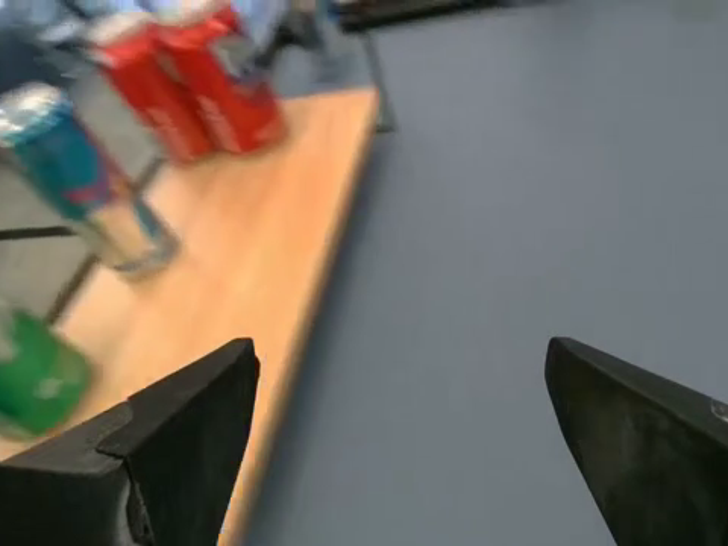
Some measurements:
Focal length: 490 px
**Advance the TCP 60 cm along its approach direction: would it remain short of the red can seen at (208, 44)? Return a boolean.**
False

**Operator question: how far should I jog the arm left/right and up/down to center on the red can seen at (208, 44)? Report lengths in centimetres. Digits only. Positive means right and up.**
[-12.4, 9.5]

